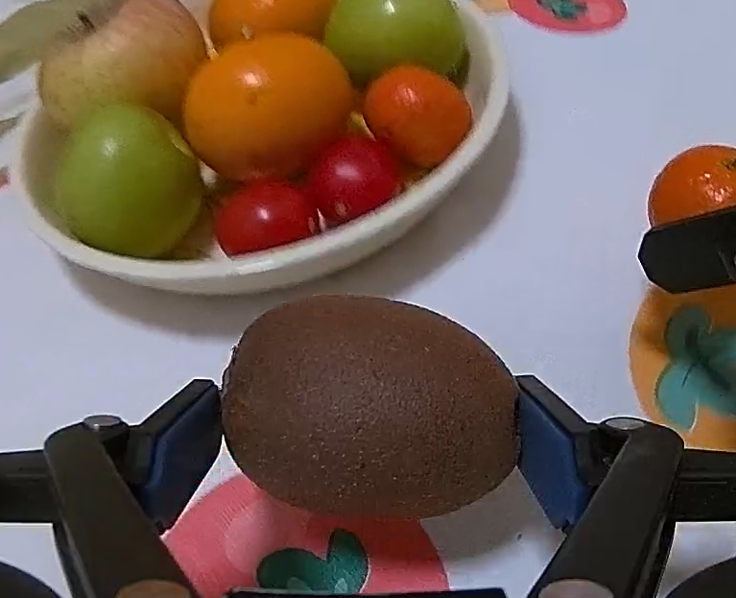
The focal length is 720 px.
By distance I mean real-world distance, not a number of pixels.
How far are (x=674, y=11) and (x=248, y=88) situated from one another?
0.234 metres

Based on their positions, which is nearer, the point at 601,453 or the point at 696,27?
the point at 601,453

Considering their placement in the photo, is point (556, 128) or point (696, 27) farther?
point (696, 27)

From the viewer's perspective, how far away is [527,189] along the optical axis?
25.8cm

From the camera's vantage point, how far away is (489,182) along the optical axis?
26.2cm

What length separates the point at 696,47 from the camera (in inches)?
11.93

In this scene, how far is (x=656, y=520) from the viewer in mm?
77

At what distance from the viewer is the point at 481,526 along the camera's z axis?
18.3 cm

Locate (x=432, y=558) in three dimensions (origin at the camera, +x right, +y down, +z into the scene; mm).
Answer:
(17, 69, 180)

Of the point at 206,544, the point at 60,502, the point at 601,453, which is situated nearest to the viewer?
the point at 60,502

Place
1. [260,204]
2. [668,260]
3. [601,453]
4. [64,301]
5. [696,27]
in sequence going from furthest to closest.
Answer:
[696,27] > [64,301] > [260,204] > [668,260] > [601,453]

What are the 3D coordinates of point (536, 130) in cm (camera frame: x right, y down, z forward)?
(6.8, -6.7, 27.7)

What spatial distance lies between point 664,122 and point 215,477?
0.220m

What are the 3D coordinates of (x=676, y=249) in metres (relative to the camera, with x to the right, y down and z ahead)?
(0.075, -0.011, 0.162)

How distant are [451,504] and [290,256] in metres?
0.093

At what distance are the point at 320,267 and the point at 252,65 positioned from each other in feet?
0.243

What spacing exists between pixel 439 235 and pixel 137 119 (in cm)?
11.1

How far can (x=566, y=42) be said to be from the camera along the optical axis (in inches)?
12.36

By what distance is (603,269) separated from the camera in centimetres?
23.1

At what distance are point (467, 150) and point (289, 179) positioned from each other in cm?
6.2

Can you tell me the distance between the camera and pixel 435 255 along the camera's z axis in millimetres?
243

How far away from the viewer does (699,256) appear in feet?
0.513

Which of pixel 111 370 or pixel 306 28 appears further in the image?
pixel 306 28
